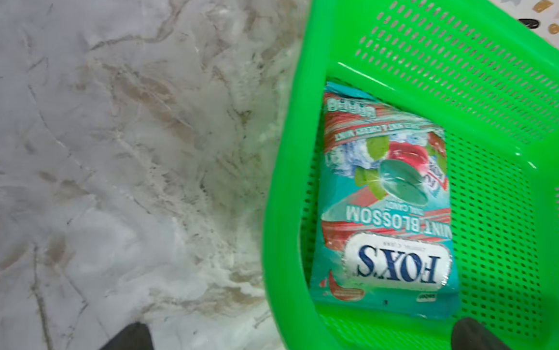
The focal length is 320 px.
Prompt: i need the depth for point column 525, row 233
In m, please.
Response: It's 0.33 m away.

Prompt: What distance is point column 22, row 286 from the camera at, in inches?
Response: The camera is 7 in from point column 22, row 286.

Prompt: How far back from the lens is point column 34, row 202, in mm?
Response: Roughly 190 mm.

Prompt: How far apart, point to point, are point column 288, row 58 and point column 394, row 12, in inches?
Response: About 4 in apart.

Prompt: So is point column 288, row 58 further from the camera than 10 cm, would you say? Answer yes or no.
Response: yes

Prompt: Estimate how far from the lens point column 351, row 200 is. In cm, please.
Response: Around 22 cm.

